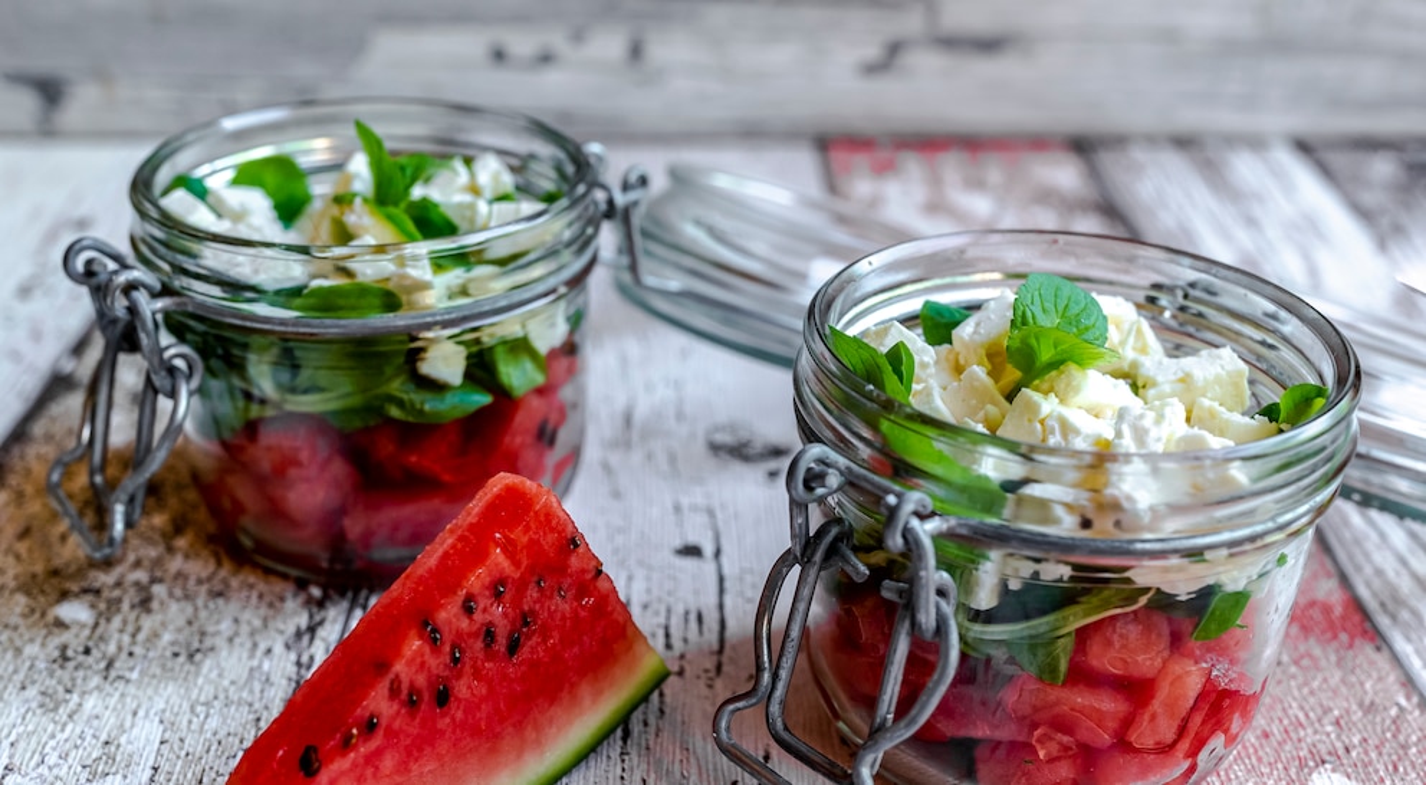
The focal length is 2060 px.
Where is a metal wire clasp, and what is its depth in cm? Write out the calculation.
Location: (164, 378)
Endpoints: (112, 557), (130, 263)
Apparent size = sqrt((130 - 112)**2 + (557 - 263)**2) = 295 px
Real size ~ 5.5 cm
Distance = focal length * real size / apparent size = 2060 * 5.5 / 295 = 38.4 cm
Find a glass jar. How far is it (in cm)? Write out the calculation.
Location: (365, 354)
Endpoints: (227, 535), (534, 121)
Apparent size = sqrt((534 - 227)**2 + (535 - 121)**2) = 515 px
Real size ~ 9.8 cm
Distance = focal length * real size / apparent size = 2060 * 9.8 / 515 = 39.2 cm
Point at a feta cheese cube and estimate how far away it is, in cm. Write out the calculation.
Location: (1193, 378)
Endpoints: (1133, 375), (1247, 381)
Apparent size = sqrt((1247 - 1133)**2 + (381 - 375)**2) = 114 px
Real size ~ 1.9 cm
Distance = focal length * real size / apparent size = 2060 * 1.9 / 114 = 34.3 cm
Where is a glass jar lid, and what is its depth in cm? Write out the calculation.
Location: (742, 258)
Endpoints: (621, 266), (912, 235)
Apparent size = sqrt((912 - 621)**2 + (266 - 235)**2) = 293 px
Real size ~ 6.9 cm
Distance = focal length * real size / apparent size = 2060 * 6.9 / 293 = 48.5 cm
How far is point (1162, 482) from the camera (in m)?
0.315
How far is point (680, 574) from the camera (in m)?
0.418
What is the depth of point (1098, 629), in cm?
32.7
